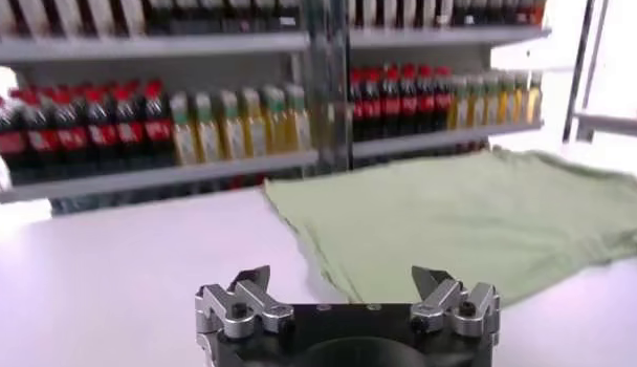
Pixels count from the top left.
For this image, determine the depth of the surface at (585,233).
About 39.9 cm
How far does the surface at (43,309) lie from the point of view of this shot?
About 31.8 cm
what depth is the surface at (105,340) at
About 28.1 cm
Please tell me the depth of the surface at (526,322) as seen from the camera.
About 27.8 cm
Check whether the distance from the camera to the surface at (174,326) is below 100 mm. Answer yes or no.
No
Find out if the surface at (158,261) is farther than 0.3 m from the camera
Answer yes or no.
Yes
